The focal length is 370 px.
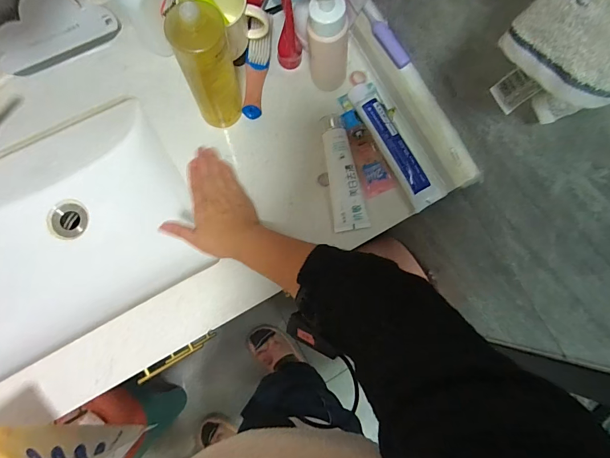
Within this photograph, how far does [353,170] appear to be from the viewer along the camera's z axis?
1.766 ft

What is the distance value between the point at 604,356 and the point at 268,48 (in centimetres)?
61.4

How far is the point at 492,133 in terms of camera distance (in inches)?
18.17

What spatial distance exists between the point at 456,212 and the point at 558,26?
16.63 inches

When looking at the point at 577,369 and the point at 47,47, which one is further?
the point at 47,47

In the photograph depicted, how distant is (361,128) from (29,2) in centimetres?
47.3

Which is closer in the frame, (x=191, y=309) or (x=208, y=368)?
(x=191, y=309)

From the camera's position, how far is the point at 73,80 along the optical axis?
0.566 meters

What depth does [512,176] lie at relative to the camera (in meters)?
0.466

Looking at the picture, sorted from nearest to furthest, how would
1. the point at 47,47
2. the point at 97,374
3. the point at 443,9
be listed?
the point at 443,9 → the point at 97,374 → the point at 47,47

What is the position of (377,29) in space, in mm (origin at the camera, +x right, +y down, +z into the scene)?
(104, -286, 535)

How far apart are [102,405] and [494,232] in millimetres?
1053

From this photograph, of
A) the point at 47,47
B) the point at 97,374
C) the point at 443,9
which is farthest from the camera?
the point at 47,47

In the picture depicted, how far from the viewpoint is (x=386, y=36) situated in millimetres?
533

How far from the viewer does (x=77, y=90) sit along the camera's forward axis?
0.570 meters

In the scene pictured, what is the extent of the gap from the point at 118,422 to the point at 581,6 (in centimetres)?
123.0

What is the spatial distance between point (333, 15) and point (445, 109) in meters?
0.201

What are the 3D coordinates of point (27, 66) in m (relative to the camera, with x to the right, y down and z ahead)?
(-0.404, -0.236, 0.540)

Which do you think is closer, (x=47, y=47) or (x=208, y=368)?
(x=47, y=47)

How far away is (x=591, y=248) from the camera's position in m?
0.417

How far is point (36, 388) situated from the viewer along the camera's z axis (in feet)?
1.564

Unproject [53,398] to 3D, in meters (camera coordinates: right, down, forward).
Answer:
(-0.321, 0.216, 0.473)

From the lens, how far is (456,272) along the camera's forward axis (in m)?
0.708
